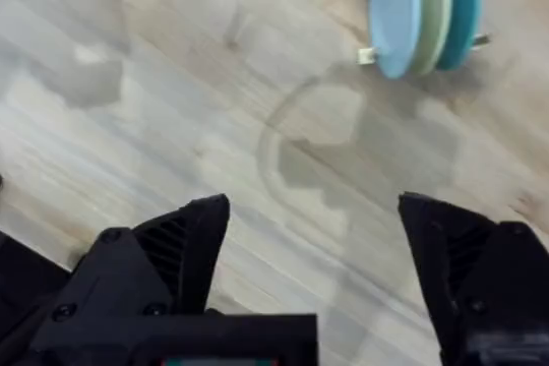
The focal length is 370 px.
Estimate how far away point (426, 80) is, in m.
0.408
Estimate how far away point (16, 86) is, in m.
0.422
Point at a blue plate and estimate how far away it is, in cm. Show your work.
Location: (462, 46)
Endpoints: (448, 32), (473, 38)
Span in pixels = √((473 - 448)² + (38 - 32)²) = 26 px
Physical span ≈ 2.0 cm
Depth = focal length · physical span / span in pixels = 370 · 2.0 / 26 = 28.5 cm
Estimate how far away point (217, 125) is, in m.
0.428
